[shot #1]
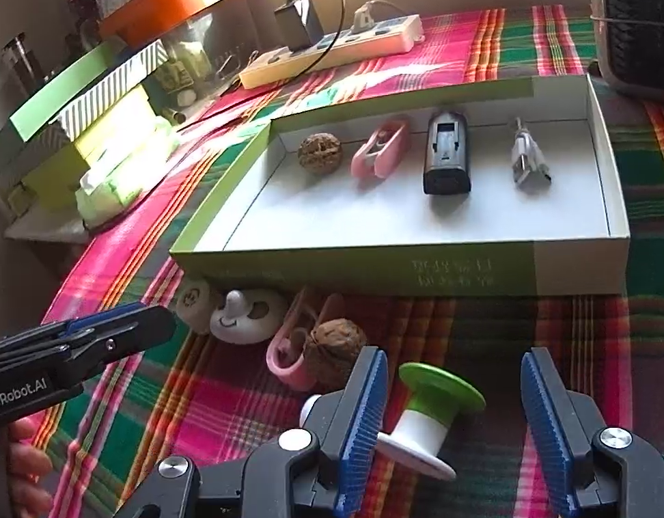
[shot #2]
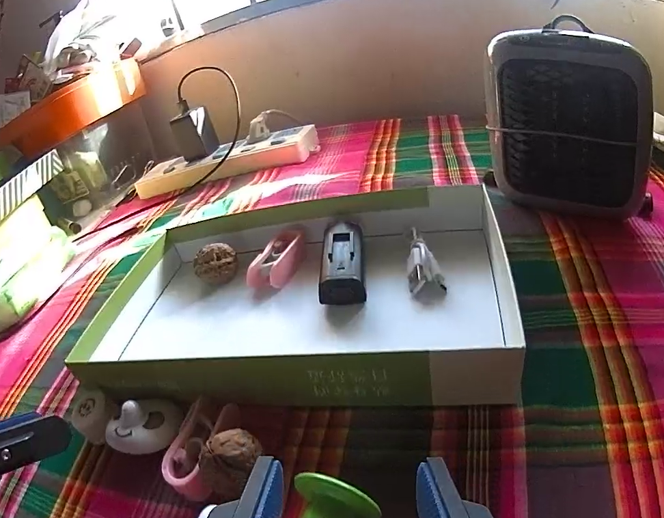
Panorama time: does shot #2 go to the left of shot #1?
no
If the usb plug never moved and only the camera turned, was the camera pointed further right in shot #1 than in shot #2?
no
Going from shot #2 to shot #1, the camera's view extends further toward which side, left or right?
left
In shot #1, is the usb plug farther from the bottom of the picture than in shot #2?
yes
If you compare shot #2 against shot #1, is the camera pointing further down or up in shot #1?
down
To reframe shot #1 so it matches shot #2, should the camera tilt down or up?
up
